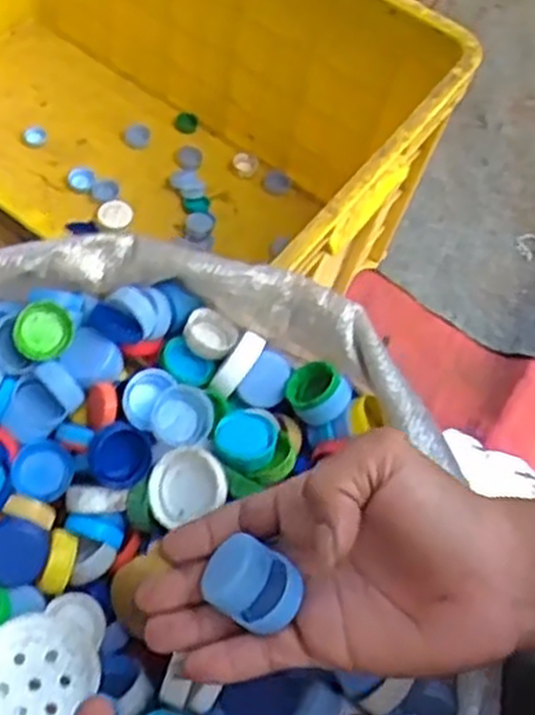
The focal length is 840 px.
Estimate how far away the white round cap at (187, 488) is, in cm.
43.0
